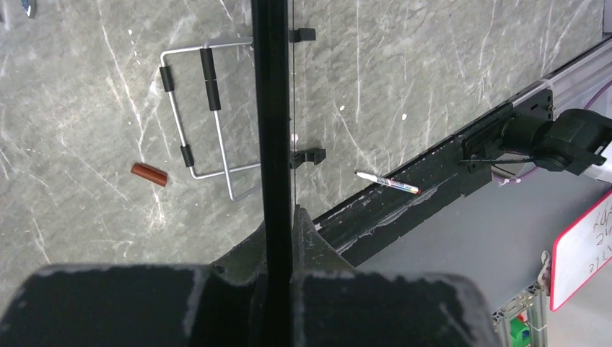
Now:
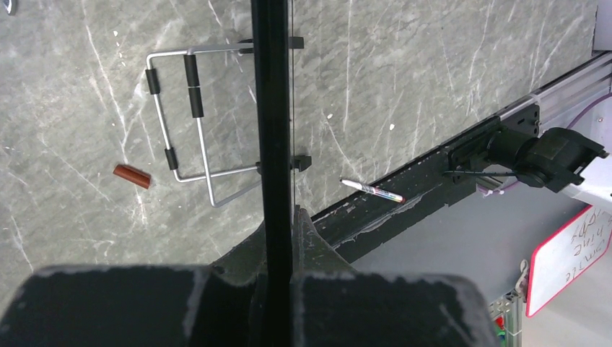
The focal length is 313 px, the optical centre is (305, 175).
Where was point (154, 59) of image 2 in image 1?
[167, 56]
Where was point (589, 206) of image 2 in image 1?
[609, 192]
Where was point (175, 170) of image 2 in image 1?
[191, 168]
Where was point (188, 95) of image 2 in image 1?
[203, 89]
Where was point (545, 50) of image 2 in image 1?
[554, 34]
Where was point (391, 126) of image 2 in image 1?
[403, 116]
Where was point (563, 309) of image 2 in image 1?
[588, 303]
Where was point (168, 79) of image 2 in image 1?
[182, 76]
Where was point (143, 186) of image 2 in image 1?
[160, 184]
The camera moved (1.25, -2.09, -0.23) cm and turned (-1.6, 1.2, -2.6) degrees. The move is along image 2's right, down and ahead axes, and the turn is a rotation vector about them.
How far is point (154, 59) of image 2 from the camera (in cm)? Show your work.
Same point in image 1: (167, 56)
Lens distortion: small
Corrected for the turn = (167, 56) rotated by (1.6, -1.2, 2.6) degrees = (163, 38)
Disparity in y = 38 - 59 = -21 px
Pixels from centre = 38 - 175 = -137 px
Depth = (focal length * move down - pixels from centre * move ahead) / disparity = (313 * (-2.09) - (-137) * (-0.23)) / (-21) = (-654.17 - 31.51) / (-21) = -685.68 / (-21) = 32.7 cm
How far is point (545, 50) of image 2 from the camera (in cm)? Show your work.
Same point in image 1: (554, 34)
Lens distortion: small
Corrected for the turn = (554, 34) rotated by (1.6, -1.2, 2.6) degrees = (553, 37)
Disparity in y = 37 - 50 = -13 px
Pixels from centre = 37 - 175 = -138 px
Depth = (focal length * move down - pixels from centre * move ahead) / disparity = (313 * (-2.09) - (-138) * (-0.23)) / (-13) = (-654.17 - 31.74) / (-13) = -685.91 / (-13) = 52.8 cm
